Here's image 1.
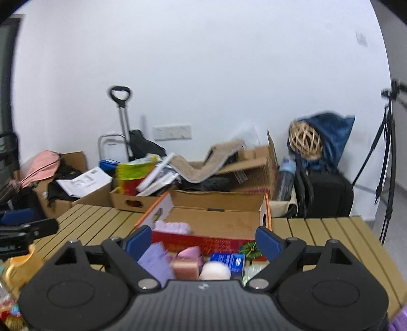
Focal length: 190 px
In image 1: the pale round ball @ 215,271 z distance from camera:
13.0 in
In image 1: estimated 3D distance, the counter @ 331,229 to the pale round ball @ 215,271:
15.2 in
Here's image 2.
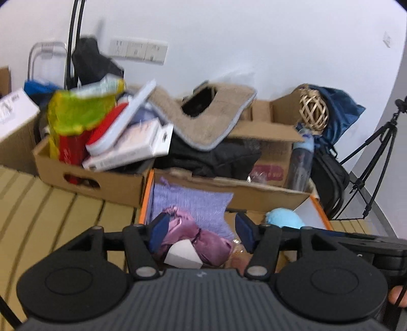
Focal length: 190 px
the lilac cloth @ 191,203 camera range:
11.8 in
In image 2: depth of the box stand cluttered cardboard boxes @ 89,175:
10.5 in
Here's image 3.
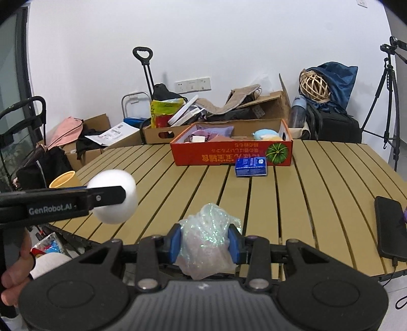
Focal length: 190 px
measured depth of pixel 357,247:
8.4 in
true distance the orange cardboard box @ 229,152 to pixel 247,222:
8.5 in
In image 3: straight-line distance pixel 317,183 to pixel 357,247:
7.6 in
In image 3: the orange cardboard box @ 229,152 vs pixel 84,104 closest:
the orange cardboard box @ 229,152
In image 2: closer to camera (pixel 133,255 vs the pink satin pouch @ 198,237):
pixel 133,255
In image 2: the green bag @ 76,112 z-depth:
9.1 in
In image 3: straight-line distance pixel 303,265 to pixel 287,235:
9.3 in
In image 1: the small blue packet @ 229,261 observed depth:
15.1 in
